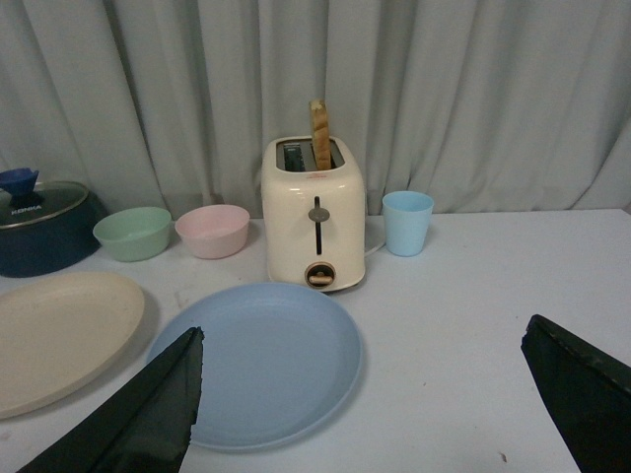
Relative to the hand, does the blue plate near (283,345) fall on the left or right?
Left.

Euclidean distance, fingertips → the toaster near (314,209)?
361 mm.

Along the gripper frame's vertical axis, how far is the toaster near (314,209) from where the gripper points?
126 mm down.

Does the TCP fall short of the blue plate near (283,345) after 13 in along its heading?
No.

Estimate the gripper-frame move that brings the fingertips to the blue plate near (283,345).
46 mm left, 257 mm down, 252 mm forward.

